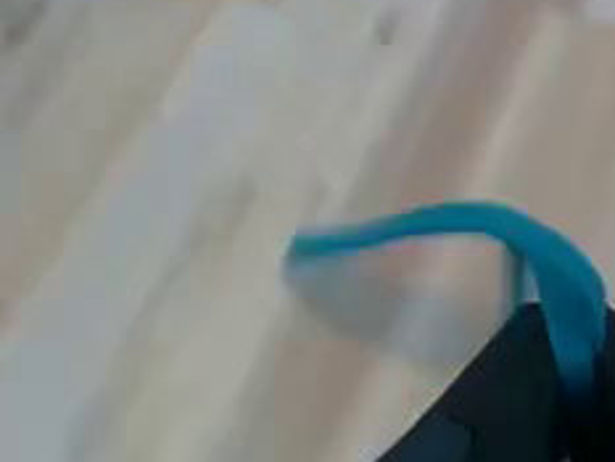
So how far away from us is the surface at (228, 450) in this picture? Roughly is fine.
about 0.27 metres
So how far away from us is the surface at (77, 304) in this picture? Roughly is fine.
about 0.31 metres
So how far away from us is the surface at (149, 167) in this picture? Roughly is fine.
about 0.33 metres
So how far away from us is the surface at (423, 88) in this picture? Roughly is fine.
about 0.31 metres
So how far away from us is the surface at (336, 64) in this picture? Roughly is fine.
about 0.33 metres
So how far away from us is the surface at (98, 381) in this picture? Roughly is fine.
about 0.29 metres
